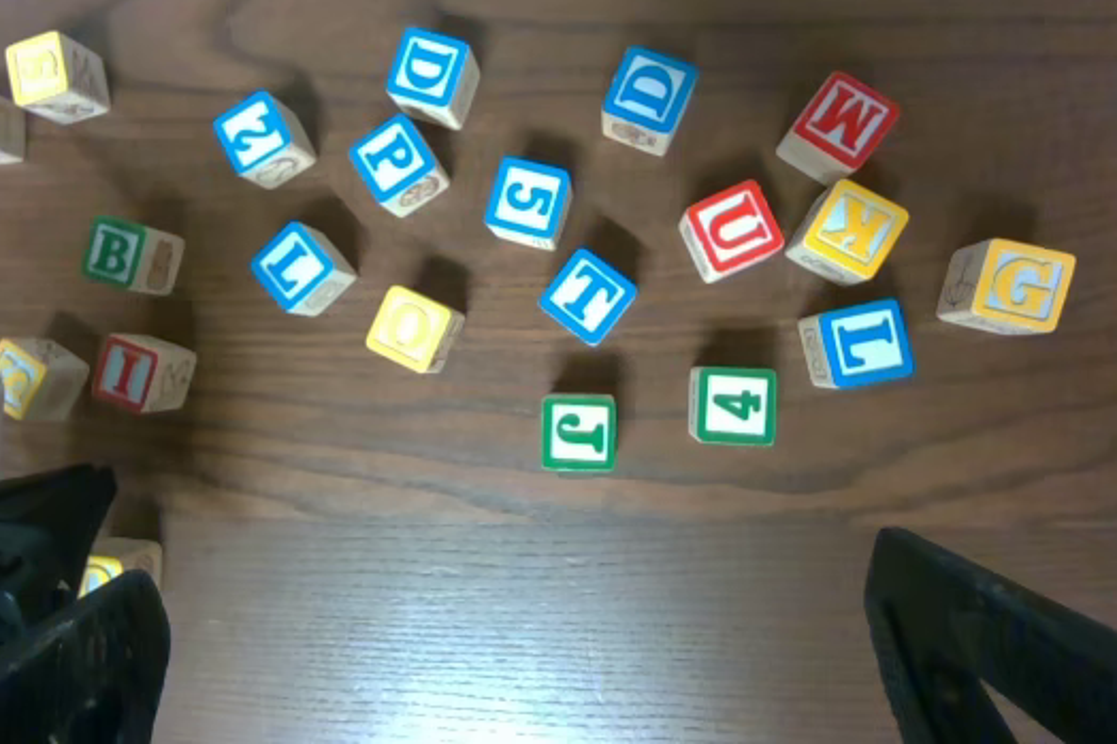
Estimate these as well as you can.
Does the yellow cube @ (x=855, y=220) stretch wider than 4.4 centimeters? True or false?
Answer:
false
